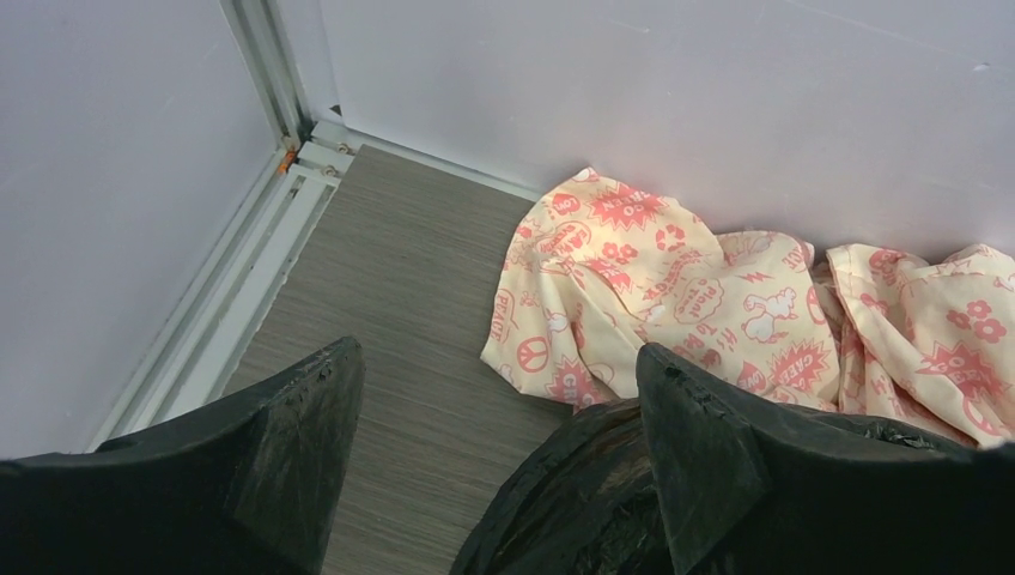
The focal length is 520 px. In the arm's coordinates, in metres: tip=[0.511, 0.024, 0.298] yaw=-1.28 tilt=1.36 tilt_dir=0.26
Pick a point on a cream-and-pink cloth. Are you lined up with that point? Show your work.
Cream-and-pink cloth: pixel (871, 334)
Spot straight below the gripper: (452, 480)
Error right in the picture ≈ 0.308 m
Error up in the picture ≈ 0.097 m
Picture right, in the arm's axes = (cos(yaw), sin(yaw)) = (cos(-1.28), sin(-1.28)) = (0.287, -0.958)
Picture up, in the arm's axes = (-sin(yaw), cos(yaw)) = (0.958, 0.287)
Move = error right * picture right + error up * picture up = 0.308 * (0.287, -0.958) + 0.097 * (0.958, 0.287) = (0.181, -0.267) m
New position = tip + move = (0.511, 0.024) + (0.181, -0.267) = (0.692, -0.243) m
Length of the move = sqrt(0.181^2 + (-0.267)^2) = 0.323 m
Lined up (within 0.02 m)? 0.323 >= 0.02, so no
